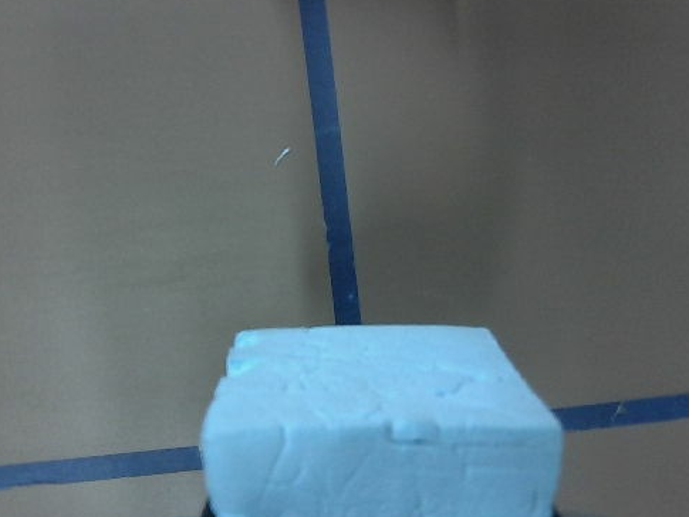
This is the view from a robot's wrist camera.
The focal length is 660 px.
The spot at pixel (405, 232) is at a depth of 10.0in.
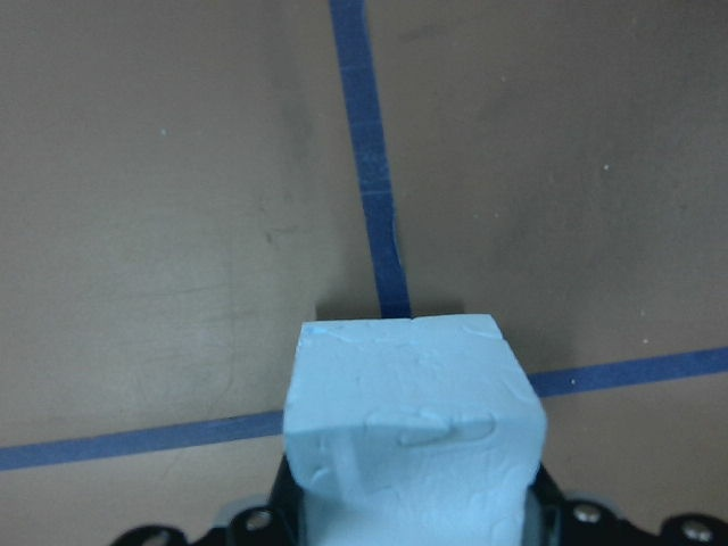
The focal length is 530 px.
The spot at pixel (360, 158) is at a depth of 6.3in.
